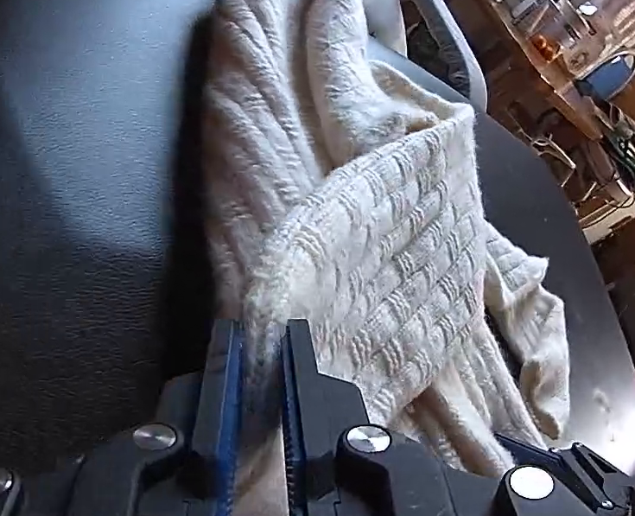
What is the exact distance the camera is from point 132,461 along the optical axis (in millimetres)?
70

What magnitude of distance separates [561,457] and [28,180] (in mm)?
314

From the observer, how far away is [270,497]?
4.47 inches

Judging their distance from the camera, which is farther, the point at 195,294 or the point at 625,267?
the point at 625,267

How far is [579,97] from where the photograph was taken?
1498 millimetres

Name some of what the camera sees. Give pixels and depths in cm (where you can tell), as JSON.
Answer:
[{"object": "sweater", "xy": [371, 191]}, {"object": "cluttered shelf", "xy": [588, 69], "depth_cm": 156.2}]

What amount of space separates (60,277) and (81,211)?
34 millimetres

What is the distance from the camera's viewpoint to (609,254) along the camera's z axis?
260.5 cm

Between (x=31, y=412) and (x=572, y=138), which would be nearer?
(x=31, y=412)

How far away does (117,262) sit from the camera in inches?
8.67

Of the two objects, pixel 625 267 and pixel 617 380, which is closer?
pixel 617 380

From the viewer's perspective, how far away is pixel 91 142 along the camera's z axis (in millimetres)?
236

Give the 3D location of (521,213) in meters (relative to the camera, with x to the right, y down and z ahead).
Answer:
(0.249, -0.048, 0.610)

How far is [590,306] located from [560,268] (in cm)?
8.9

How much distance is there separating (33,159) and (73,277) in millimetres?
59

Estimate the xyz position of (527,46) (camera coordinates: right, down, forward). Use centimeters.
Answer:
(55.6, -52.4, 121.2)

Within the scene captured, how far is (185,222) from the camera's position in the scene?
0.838 ft

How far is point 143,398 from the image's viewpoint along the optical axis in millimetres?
201
